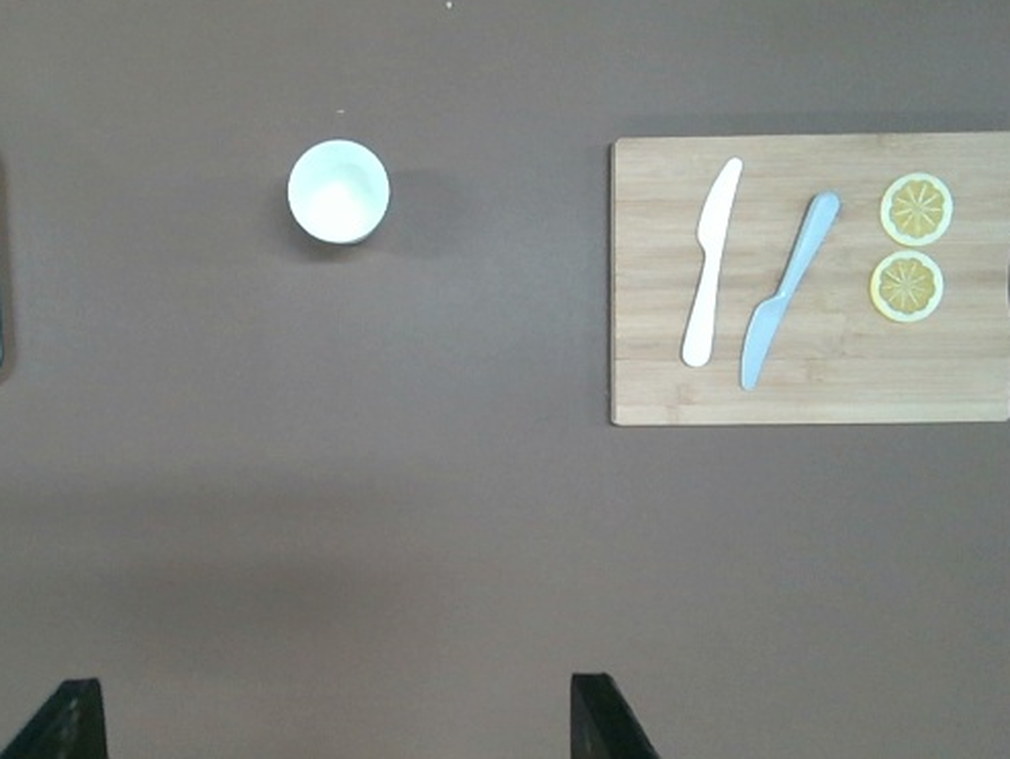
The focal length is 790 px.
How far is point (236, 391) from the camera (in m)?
0.688
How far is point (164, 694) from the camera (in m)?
0.703
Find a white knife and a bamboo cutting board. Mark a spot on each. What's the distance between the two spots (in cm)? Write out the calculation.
White knife: at (714, 226), depth ≈ 65.2 cm
Bamboo cutting board: at (841, 363), depth ≈ 65.5 cm
Gap across the image ≈ 15.6 cm
Depth gap = 65.5 - 65.2 = 0.3 cm
Distance = √(gap across the image² + depth gap²) = √(15.6² + 0.3²) = 15.6 cm
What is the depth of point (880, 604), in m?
0.675
